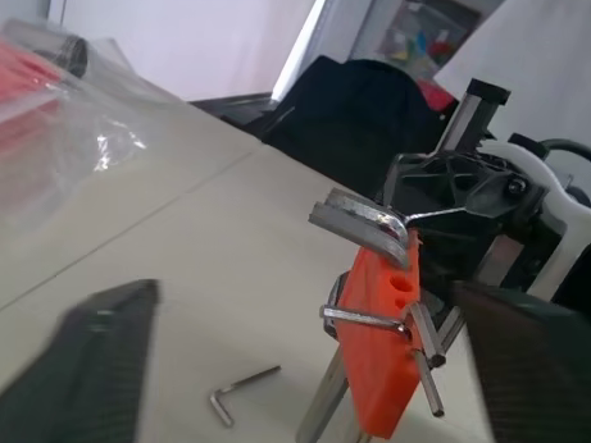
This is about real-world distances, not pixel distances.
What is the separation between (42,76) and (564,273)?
0.464m

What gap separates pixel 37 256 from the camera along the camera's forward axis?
349 millimetres

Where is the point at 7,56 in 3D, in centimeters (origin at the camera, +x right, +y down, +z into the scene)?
(-25.8, -14.8, 44.4)

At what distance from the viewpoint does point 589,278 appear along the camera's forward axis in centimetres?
16.2

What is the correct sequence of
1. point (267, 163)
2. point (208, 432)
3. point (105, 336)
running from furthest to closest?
1. point (267, 163)
2. point (208, 432)
3. point (105, 336)

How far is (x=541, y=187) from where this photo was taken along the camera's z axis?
166 mm

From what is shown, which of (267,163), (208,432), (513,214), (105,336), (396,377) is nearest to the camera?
(105,336)

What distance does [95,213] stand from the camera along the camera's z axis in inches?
16.62

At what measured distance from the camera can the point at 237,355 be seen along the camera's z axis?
1.146 ft

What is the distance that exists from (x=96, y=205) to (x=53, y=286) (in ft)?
0.381

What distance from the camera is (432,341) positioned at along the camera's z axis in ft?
0.316

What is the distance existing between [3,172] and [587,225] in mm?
410

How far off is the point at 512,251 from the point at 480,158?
0.032 meters

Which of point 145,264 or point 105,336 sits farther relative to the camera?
point 145,264

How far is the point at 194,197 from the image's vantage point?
0.518 meters

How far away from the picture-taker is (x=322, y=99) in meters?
0.944

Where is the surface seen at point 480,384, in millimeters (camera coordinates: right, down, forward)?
(33, 29, 90)

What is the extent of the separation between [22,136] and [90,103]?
9.1 centimetres

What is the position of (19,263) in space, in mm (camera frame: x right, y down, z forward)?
(-190, 28, 335)

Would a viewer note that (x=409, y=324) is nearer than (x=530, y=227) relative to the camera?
Yes

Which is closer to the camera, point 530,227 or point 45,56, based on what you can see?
point 530,227

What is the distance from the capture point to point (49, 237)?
37.1cm
